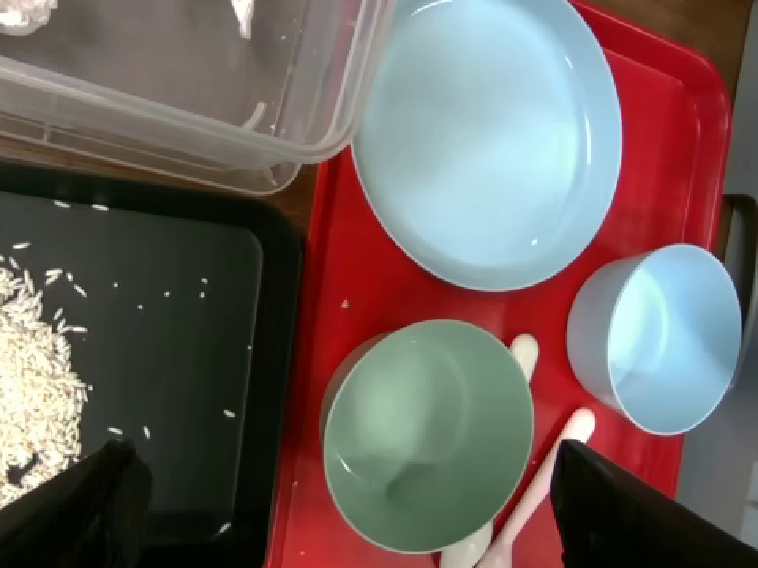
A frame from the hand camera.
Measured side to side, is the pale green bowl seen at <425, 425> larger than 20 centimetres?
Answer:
no
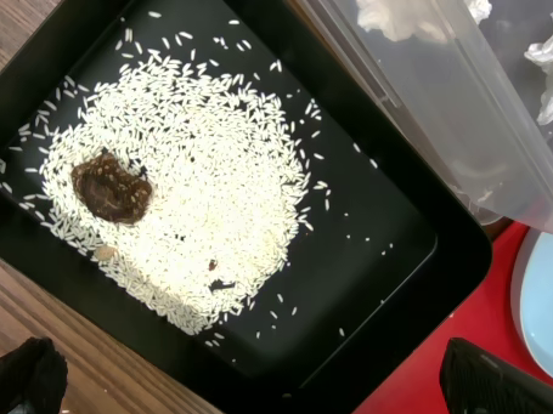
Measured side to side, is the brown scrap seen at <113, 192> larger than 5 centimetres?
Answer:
no
